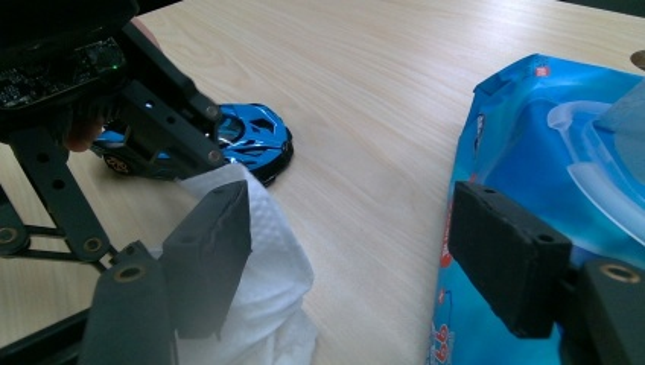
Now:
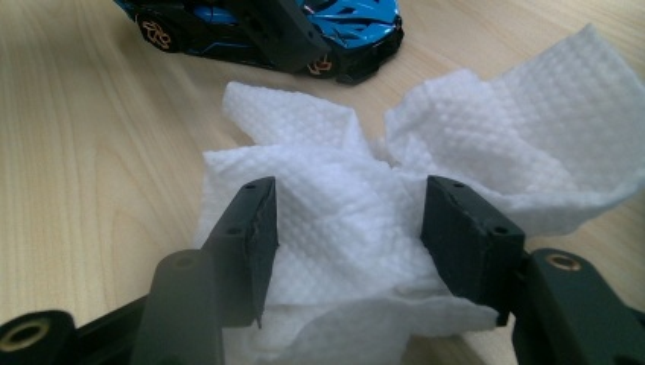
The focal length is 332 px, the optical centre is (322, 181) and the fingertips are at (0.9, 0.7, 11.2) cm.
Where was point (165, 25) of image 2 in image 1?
[122, 159]
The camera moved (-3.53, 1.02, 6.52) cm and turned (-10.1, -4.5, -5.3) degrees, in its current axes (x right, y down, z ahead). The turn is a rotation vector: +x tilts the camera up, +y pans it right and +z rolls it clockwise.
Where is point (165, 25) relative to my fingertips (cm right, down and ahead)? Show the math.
Match in image 1: (122, 159)
Lens distortion: small
Without the rotation = (122, 159) rotated by (10.1, 4.5, 5.3) degrees = (156, 84)
Disparity in y = 84 - 25 = 59 px
Pixels from centre = 84 - 181 = -97 px
Depth = (focal length · move down - pixels from centre · move ahead) / disparity = (332 · 1.02 - (-97) · 6.52) / 59 = (338.64 - (-632.44)) / 59 = 971.08 / 59 = 16.5 cm
Right of the camera ≈ -7.9 cm
Down from the camera ≈ -7.9 cm
Offset = (right, down, depth) - fingertips = (-7.9, -7.9, 16.5) - (0.9, 0.7, 11.2) = (-8.8, -8.6, 5.3) cm
If I closed now, would that point be between the fingertips? no
